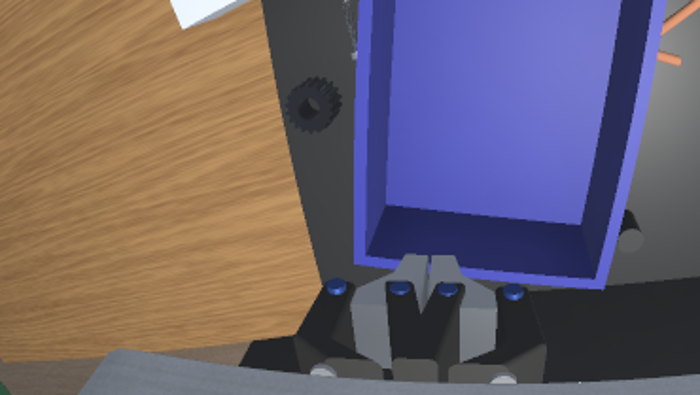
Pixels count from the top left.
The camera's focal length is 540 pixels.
Distance of the cap at pixel (629, 233) from the lens? 28.4 centimeters
How much distance separates the camera from the bin at pixel (504, 63)? 28.2 centimeters
In the actual world, the bolt at pixel (350, 27) is how far from the bin at pixel (504, 63)? 8.8 centimeters
Looking at this photo, what's the depth of the bolt at pixel (350, 27)? 29.2 centimeters
What's the depth of the gear at pixel (307, 110) in this frame? 31.9 centimeters
Out of point (106, 343) and point (545, 375), which one is the farther away? point (545, 375)
Can you tell how much farther the camera is from point (570, 324) than from point (621, 172)? 55.5 centimeters
